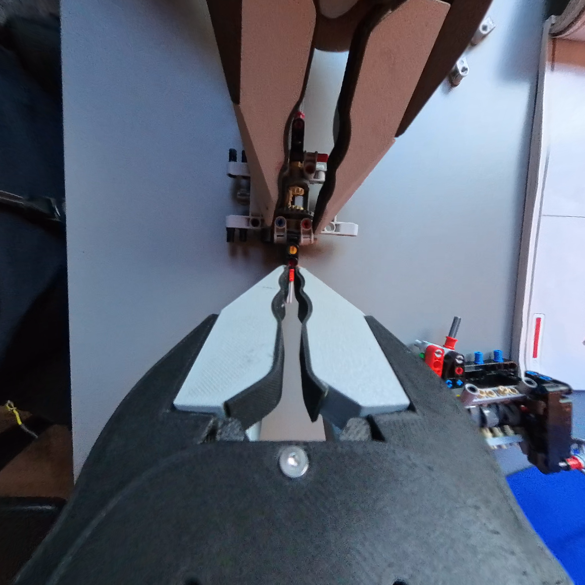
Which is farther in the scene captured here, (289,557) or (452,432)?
(452,432)

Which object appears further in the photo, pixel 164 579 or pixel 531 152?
pixel 531 152

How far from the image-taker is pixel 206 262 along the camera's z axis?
174mm

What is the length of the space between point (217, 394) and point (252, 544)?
3.3cm

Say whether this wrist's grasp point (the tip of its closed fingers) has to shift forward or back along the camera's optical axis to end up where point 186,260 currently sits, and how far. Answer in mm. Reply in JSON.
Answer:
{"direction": "forward", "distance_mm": 20}

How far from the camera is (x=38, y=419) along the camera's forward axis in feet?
1.071

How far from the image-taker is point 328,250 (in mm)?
179

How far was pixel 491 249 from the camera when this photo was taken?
0.613ft

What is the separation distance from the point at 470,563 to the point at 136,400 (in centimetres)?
7.5

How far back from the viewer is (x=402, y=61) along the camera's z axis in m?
0.092

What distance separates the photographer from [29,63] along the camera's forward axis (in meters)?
0.260

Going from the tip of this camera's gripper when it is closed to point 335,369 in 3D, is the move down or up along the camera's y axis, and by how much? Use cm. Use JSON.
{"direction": "down", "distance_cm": 3.7}

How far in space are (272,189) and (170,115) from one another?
0.356 feet

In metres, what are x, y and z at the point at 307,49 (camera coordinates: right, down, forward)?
(0.005, -0.088, 0.088)

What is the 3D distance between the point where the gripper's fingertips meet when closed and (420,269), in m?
0.102

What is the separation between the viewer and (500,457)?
0.651 ft

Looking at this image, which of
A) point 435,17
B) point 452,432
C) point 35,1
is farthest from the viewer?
point 35,1

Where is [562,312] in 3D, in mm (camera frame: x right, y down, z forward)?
(207, 15, 188)

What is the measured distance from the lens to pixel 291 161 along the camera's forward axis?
5.84 inches

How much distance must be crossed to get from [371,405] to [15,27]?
47.8 centimetres

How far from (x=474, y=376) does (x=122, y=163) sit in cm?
28.6

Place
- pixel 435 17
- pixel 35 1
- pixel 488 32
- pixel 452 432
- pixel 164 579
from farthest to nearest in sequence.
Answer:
pixel 35 1 > pixel 488 32 > pixel 435 17 > pixel 452 432 > pixel 164 579

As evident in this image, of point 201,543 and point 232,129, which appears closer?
point 201,543

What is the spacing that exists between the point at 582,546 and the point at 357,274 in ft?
0.674

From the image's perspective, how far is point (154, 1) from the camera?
16.2cm

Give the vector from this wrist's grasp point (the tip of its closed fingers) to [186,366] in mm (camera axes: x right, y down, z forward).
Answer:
(-32, 36, -78)

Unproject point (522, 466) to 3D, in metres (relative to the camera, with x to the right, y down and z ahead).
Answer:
(0.187, 0.142, 0.200)
